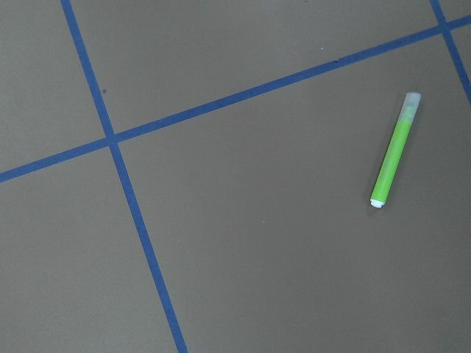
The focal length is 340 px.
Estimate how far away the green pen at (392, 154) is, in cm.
37.9
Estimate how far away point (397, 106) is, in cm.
38.9
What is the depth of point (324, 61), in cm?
38.9
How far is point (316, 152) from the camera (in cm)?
38.5
